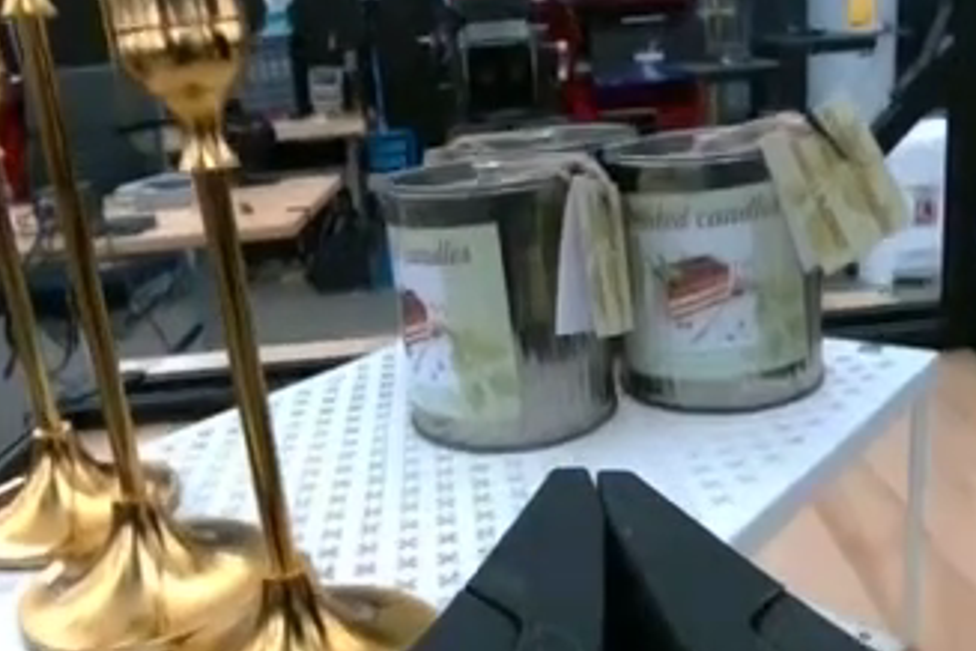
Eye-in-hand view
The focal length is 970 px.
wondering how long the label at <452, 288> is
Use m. About 0.065 m, I think.
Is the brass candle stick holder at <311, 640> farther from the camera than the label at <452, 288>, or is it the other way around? It would be the label.
